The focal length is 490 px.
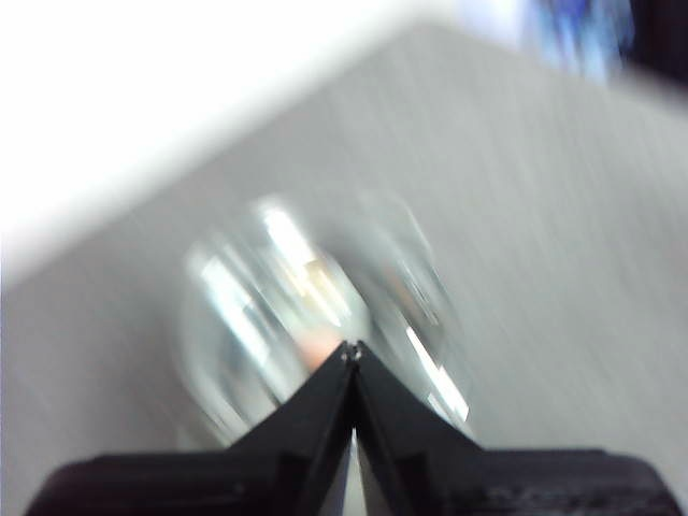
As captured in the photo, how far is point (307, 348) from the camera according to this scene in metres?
0.52

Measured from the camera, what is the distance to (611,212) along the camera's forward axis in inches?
25.18

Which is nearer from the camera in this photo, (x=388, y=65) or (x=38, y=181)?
(x=38, y=181)

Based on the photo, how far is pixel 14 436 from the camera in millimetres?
501

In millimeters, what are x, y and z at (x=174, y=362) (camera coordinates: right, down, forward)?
(-196, 116, 543)

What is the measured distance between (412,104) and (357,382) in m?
0.72

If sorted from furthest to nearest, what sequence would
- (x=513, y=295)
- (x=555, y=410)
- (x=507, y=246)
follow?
1. (x=507, y=246)
2. (x=513, y=295)
3. (x=555, y=410)

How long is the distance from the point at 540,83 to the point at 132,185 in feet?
2.11

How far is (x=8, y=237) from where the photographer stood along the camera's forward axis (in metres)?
0.66

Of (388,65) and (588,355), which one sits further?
(388,65)

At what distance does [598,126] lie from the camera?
73.0cm

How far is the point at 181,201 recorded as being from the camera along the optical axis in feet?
2.20

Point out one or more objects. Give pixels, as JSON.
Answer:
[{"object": "lid", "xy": [269, 290]}]

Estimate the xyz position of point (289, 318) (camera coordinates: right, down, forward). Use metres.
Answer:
(-0.068, 0.066, 0.533)

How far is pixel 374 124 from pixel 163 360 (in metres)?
0.45

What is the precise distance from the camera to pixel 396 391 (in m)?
0.10

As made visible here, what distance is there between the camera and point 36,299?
0.60m

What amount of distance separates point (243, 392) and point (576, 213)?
1.554 feet
